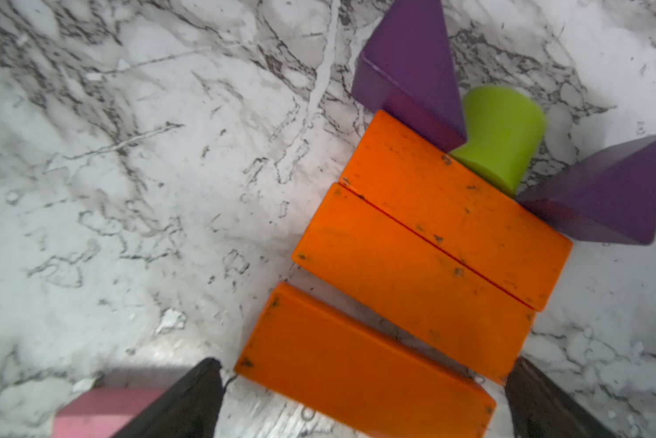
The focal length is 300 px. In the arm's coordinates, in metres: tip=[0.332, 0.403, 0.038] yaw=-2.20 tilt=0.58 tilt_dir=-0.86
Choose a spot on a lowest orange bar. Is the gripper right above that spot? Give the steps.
Lowest orange bar: pixel (362, 380)
Going straight down, the gripper lands at: (368, 376)
Offset right in the picture ≈ -0.003 m
Offset up in the picture ≈ -0.001 m
Picture right, in the arm's axes = (cos(yaw), sin(yaw)) = (cos(-2.20), sin(-2.20)) = (-0.589, -0.808)
Picture up, in the arm's axes = (-sin(yaw), cos(yaw)) = (0.808, -0.589)
Move = offset right × picture right + offset up × picture up = -0.003 × (-0.589, -0.808) + (-0.001) × (0.808, -0.589) = (0.001, 0.003) m
New position = tip + move = (0.332, 0.403) + (0.001, 0.003) = (0.333, 0.406) m
Distance to move = √(0.001² + 0.003²) = 0.003 m
Lined up (within 0.02 m)? 0.003 < 0.02, so yes
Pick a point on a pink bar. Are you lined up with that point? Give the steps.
Pink bar: pixel (92, 426)
Going straight down, the gripper lands at: (368, 376)
Offset right in the picture ≈ -0.084 m
Offset up in the picture ≈ -0.010 m
Picture right, in the arm's axes = (cos(yaw), sin(yaw)) = (cos(-2.20), sin(-2.20)) = (-0.589, -0.808)
Picture up, in the arm's axes = (-sin(yaw), cos(yaw)) = (0.808, -0.589)
Move = offset right × picture right + offset up × picture up = -0.084 × (-0.589, -0.808) + (-0.010) × (0.808, -0.589) = (0.041, 0.074) m
New position = tip + move = (0.332, 0.403) + (0.041, 0.074) = (0.373, 0.477) m
Distance to move = √(0.041² + 0.074²) = 0.085 m
Lined up (within 0.02 m)? 0.085 ≥ 0.02, so no
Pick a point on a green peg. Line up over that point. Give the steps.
Green peg: pixel (499, 138)
Going straight down, the gripper lands at: (368, 376)
Offset right in the picture ≈ 0.047 m
Offset up in the picture ≈ 0.079 m
Picture right, in the arm's axes = (cos(yaw), sin(yaw)) = (cos(-2.20), sin(-2.20)) = (-0.589, -0.808)
Picture up, in the arm's axes = (-sin(yaw), cos(yaw)) = (0.808, -0.589)
Move = offset right × picture right + offset up × picture up = 0.047 × (-0.589, -0.808) + 0.079 × (0.808, -0.589) = (0.036, -0.085) m
New position = tip + move = (0.332, 0.403) + (0.036, -0.085) = (0.368, 0.318) m
Distance to move = √(0.036² + (-0.085)²) = 0.092 m
Lined up to begin with (within 0.02 m)? 0.092 ≥ 0.02, so no
